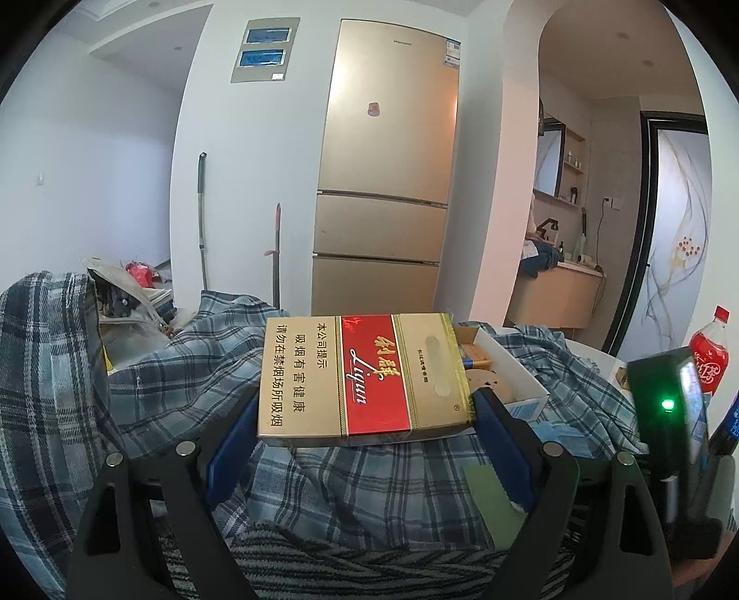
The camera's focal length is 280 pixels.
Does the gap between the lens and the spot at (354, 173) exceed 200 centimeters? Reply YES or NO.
NO.
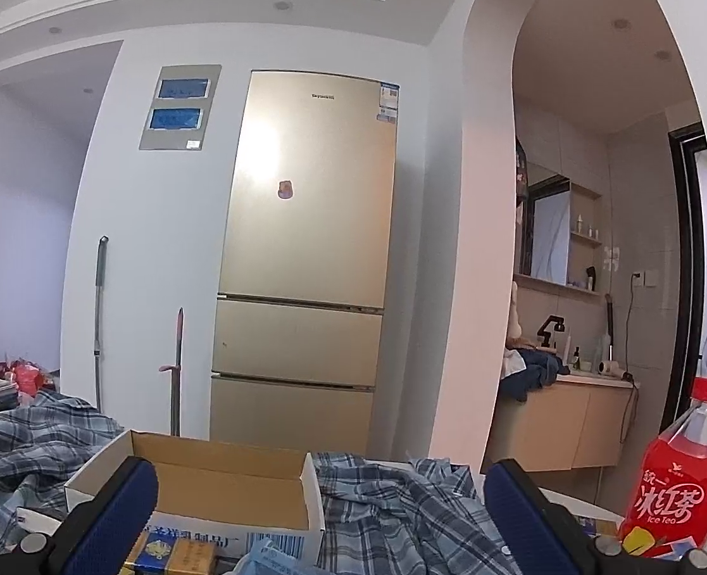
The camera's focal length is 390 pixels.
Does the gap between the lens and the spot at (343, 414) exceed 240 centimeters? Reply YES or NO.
NO.
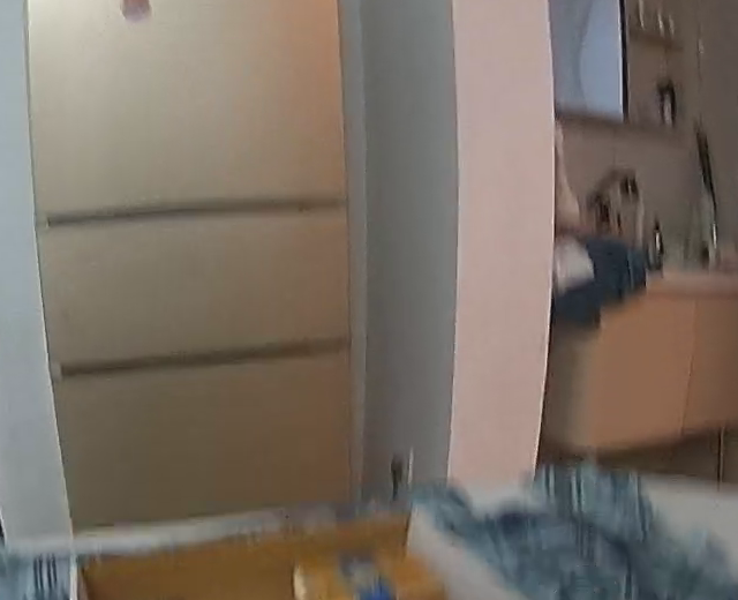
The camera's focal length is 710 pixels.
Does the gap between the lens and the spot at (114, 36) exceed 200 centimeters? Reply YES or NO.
NO.
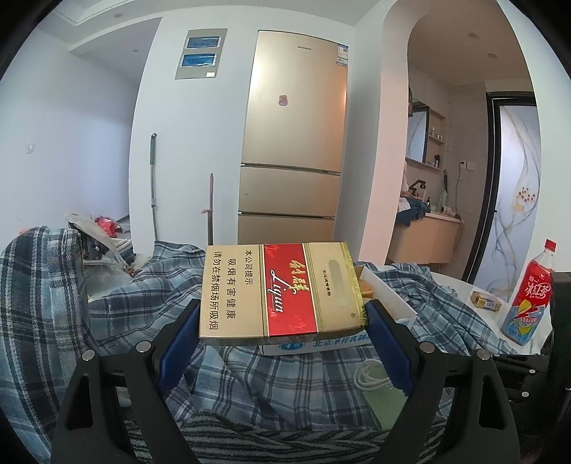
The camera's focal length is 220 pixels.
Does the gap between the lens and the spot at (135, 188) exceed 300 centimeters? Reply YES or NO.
NO.
